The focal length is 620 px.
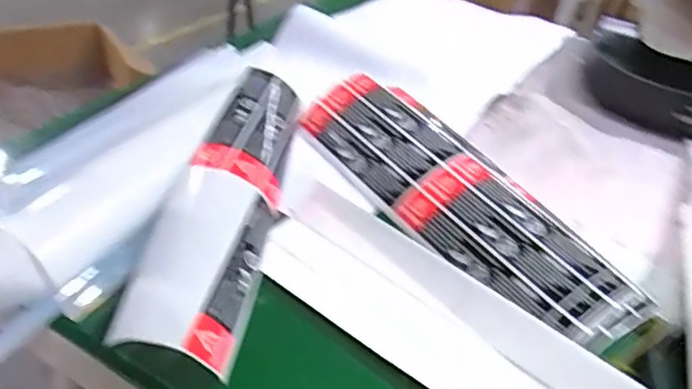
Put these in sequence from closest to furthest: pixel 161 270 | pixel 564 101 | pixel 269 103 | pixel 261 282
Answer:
pixel 161 270 → pixel 261 282 → pixel 269 103 → pixel 564 101

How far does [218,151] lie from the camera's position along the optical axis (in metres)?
0.389

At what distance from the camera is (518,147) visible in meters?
0.473

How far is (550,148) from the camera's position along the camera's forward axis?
0.472m

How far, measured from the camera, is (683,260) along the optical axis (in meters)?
0.393

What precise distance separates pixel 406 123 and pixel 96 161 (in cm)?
21.1

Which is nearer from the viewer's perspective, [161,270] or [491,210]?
[161,270]

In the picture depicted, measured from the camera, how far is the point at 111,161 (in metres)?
0.380

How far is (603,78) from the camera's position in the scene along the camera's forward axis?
55.1 centimetres

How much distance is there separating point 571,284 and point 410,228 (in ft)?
0.339

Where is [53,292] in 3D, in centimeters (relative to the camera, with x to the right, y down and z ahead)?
(-15.3, 5.1, 32.3)

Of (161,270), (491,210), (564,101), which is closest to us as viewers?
(161,270)

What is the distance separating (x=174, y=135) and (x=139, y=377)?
0.521 ft

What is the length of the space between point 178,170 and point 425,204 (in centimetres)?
15.9

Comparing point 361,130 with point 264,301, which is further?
point 361,130

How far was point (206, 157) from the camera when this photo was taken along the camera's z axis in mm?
386

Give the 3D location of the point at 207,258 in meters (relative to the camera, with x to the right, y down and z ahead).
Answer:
(-0.072, 0.033, 0.321)

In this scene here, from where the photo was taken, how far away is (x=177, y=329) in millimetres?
289

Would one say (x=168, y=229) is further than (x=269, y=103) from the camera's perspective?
No

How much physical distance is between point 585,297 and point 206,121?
0.259m

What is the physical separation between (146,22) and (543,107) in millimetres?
2449

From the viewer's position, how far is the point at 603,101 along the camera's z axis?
55.2 centimetres

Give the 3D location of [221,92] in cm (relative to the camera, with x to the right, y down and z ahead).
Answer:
(-9.0, -7.4, 44.7)
